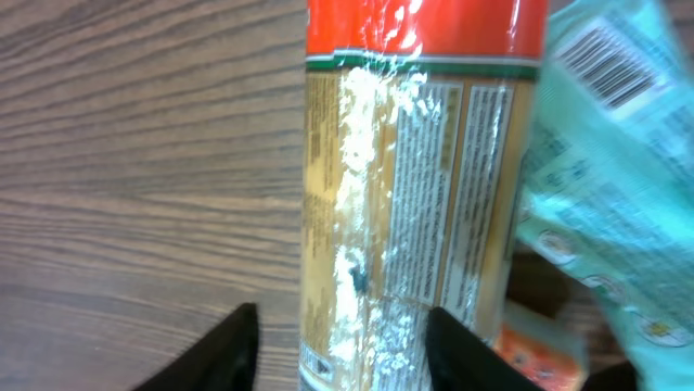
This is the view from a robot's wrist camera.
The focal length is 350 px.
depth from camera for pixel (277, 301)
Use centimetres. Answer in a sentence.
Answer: Looking through the camera, pixel (277, 301) is about 19 centimetres away.
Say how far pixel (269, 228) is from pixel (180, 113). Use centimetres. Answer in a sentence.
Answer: The vector from pixel (269, 228) to pixel (180, 113) has a length of 7 centimetres.
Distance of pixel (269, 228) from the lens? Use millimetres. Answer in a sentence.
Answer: In this image, the depth of pixel (269, 228) is roughly 183 millimetres.
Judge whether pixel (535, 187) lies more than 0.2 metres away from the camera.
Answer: nope
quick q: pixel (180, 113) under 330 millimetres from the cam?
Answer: yep
